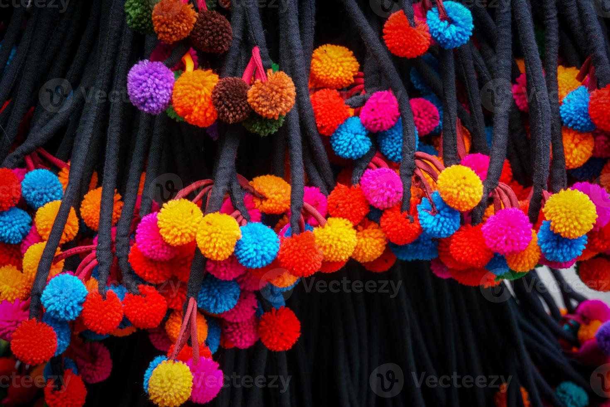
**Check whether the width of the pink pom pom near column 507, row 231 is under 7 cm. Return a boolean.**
true

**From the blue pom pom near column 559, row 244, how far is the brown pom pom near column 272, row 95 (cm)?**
~19.9 cm

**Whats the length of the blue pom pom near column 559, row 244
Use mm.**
~29 mm

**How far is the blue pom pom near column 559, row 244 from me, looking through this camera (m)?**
~0.478 m

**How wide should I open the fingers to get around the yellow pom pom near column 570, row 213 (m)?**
~0.031 m

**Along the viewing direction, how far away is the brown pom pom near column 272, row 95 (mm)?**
~452 mm

